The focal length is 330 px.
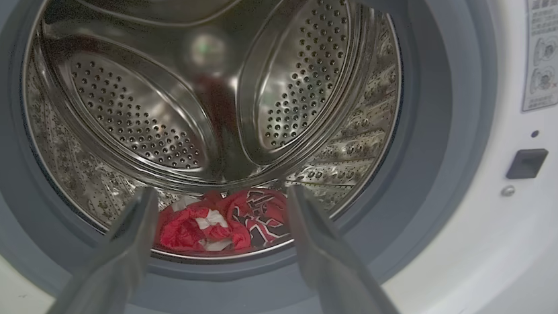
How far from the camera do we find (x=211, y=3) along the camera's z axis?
49.5cm

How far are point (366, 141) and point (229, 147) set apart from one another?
9.59 inches

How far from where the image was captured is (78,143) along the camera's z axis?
513mm

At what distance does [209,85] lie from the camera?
0.554 metres

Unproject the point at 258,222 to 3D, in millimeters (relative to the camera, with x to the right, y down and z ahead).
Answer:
(-27, 85, 426)

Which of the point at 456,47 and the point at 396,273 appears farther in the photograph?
the point at 396,273

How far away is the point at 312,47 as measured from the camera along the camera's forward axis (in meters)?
0.576

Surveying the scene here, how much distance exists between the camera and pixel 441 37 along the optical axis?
0.623 ft

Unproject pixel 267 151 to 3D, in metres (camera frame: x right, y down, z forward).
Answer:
(-0.024, -0.010, 0.650)

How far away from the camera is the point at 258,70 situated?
567 mm

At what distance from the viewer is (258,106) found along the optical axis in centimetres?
60.1

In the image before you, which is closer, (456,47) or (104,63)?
(456,47)

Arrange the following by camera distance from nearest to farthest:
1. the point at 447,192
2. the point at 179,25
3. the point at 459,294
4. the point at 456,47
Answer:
the point at 456,47 → the point at 447,192 → the point at 459,294 → the point at 179,25

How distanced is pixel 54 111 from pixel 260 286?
1.406 ft

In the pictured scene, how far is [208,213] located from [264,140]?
27.4 centimetres

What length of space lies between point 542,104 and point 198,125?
1.565ft

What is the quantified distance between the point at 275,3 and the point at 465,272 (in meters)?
0.433

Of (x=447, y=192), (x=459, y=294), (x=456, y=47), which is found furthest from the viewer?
(x=459, y=294)

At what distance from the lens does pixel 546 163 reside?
25.0 centimetres

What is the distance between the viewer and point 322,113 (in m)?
0.636

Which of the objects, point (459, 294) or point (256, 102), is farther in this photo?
point (256, 102)

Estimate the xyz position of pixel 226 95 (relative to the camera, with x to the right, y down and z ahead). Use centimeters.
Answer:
(-9.1, -10.6, 57.0)

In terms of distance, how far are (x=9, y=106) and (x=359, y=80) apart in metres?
0.509
